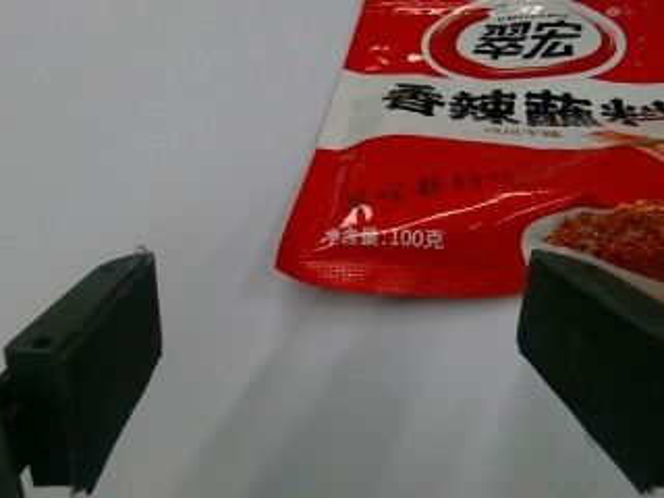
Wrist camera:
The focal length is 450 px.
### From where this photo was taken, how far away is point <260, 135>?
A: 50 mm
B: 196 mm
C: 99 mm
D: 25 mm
B: 196 mm

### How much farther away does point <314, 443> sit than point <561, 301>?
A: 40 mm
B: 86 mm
A: 40 mm

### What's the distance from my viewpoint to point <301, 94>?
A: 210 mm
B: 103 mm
A: 210 mm

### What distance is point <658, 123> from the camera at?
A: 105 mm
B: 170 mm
B: 170 mm

